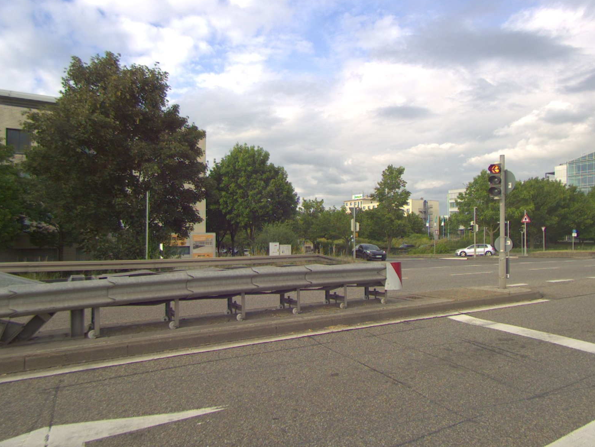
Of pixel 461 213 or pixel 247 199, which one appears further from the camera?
pixel 461 213

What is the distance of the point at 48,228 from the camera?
31714 mm

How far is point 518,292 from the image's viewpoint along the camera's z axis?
886cm

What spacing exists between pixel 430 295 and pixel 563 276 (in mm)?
8233

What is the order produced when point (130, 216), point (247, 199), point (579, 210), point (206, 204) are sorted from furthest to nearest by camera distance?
point (579, 210) → point (247, 199) → point (206, 204) → point (130, 216)

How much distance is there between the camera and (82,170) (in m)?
16.6

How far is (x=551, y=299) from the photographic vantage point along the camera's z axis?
8.50 meters

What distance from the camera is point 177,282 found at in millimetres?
5105

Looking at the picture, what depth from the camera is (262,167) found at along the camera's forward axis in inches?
1683

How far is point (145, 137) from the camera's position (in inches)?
699

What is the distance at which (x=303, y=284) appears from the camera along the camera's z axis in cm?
626

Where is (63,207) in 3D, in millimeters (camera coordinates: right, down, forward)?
(-9673, -626, 15168)

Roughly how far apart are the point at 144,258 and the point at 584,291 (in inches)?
537

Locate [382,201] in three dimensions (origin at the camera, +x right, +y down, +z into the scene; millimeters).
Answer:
(12548, -3058, 56252)

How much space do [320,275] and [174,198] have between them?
43.9 feet

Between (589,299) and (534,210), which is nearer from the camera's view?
(589,299)

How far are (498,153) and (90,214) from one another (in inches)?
596

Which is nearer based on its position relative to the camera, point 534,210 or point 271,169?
point 271,169

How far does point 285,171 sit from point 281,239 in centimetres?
1185

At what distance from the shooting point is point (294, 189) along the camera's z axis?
45.7m

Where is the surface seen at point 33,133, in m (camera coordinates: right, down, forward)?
(-10.83, -3.53, 15.02)

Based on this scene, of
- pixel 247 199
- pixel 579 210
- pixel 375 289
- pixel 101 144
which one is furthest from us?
pixel 579 210

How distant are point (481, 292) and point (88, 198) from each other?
1476cm
